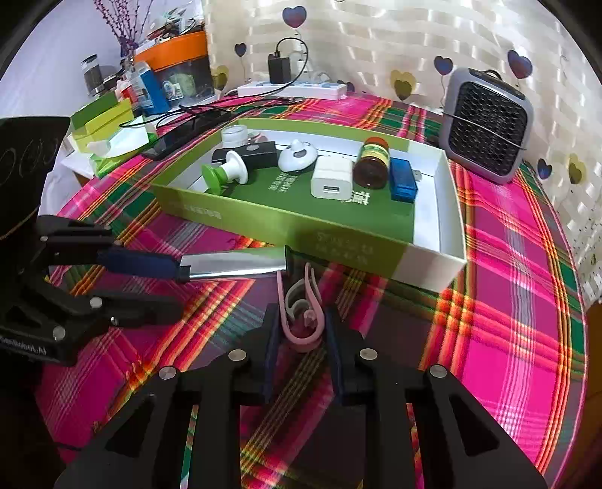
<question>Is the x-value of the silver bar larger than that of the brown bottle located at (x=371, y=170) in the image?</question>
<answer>no</answer>
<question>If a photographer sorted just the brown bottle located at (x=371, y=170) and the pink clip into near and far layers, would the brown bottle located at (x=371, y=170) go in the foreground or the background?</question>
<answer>the background</answer>
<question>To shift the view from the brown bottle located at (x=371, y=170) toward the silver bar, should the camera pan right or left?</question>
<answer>left</answer>
